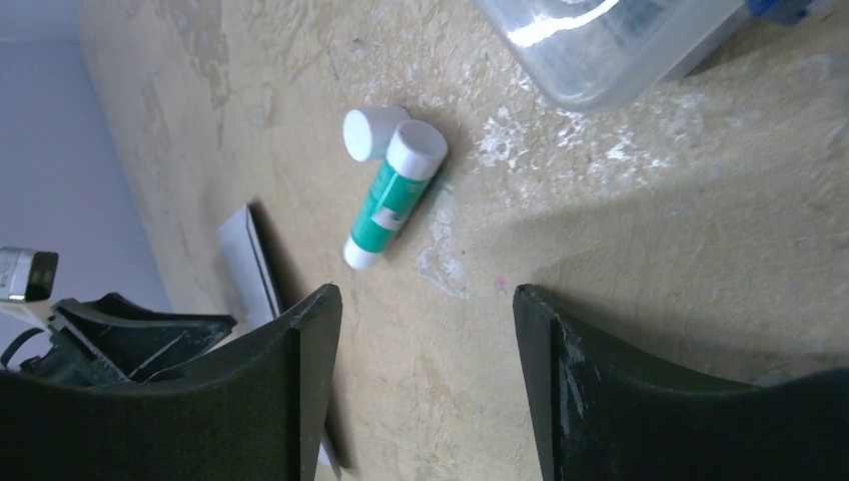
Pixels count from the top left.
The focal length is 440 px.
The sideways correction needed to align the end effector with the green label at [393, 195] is 12 millimetres left.
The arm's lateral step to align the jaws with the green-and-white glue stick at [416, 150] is 3 millimetres left.
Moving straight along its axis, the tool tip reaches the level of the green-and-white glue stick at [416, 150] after 46 millimetres.
